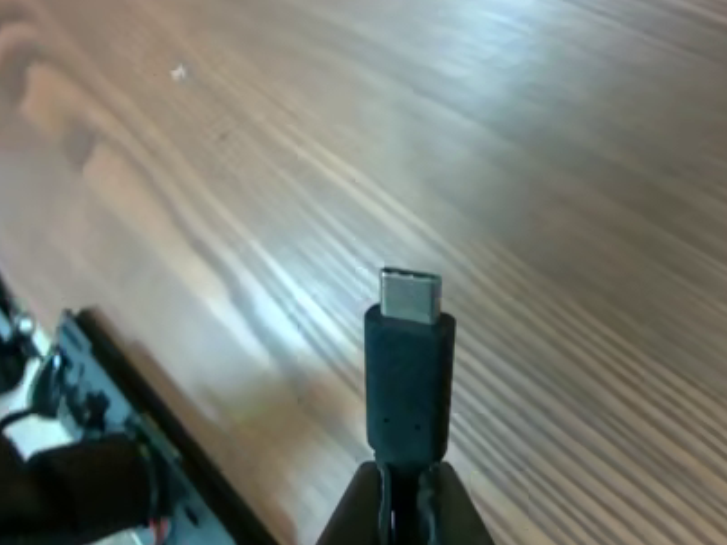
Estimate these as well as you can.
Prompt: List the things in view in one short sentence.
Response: A black plug with a metal tip, dark gripper fingers, a wood-grain surface, and a blurry dark device with black parts at the lower left are in view.

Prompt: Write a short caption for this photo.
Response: Gripper holding a USB-C plug

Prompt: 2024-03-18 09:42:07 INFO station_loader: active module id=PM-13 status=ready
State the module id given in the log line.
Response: PM-13

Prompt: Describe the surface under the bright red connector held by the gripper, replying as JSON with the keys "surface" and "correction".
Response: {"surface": "wood-grain, brownish and slightly shiny", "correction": "the connector is black with a silver metal tip, not bright red"}

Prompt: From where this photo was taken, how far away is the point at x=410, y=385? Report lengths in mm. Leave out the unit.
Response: 85

